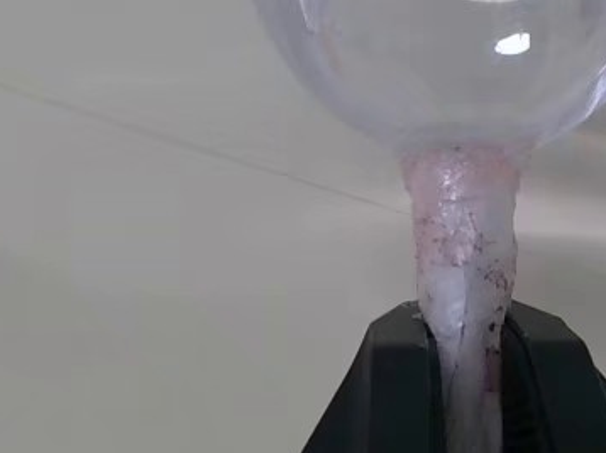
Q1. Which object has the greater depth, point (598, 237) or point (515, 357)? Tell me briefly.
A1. Looks like point (598, 237).

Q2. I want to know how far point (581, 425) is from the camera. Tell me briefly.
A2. 6.3 centimeters.

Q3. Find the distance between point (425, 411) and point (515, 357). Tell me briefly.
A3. I'd say 1.5 centimeters.

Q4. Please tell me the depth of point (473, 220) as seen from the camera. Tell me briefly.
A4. 8.6 centimeters.

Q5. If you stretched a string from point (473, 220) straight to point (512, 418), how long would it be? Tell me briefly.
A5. It's about 2.6 centimeters.

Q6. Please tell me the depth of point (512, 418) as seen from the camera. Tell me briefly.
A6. About 7.3 centimeters from the camera.

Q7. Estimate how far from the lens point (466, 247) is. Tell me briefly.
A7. Looks like 8.4 centimeters.

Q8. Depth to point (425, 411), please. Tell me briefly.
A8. Maybe 6.5 centimeters.

